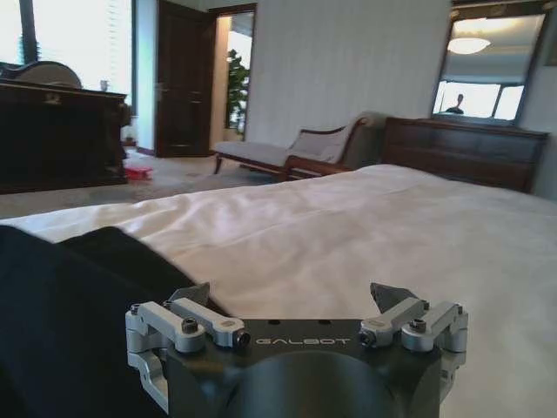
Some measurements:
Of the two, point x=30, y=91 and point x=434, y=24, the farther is point x=434, y=24.
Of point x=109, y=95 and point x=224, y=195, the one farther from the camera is point x=109, y=95.
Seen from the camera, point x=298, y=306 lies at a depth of 0.35 meters.
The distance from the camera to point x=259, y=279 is 0.39 meters.
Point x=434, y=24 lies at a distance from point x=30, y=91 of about 3.36 meters.
